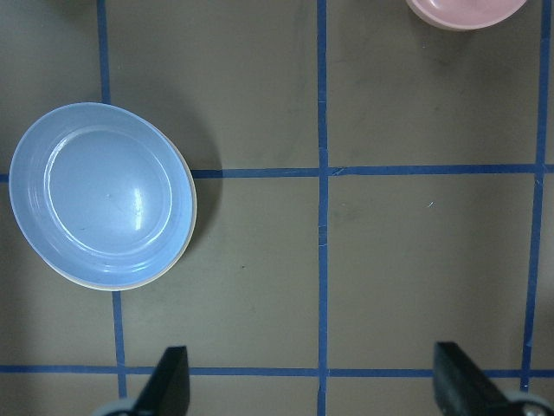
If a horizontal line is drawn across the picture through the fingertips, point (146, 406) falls below it.
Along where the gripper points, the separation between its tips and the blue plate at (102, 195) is 30.8cm.
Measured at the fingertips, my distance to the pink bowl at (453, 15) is 40.3cm.
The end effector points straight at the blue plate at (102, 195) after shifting 21.8cm left and 4.2cm up.
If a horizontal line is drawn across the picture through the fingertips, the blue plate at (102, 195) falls above it.
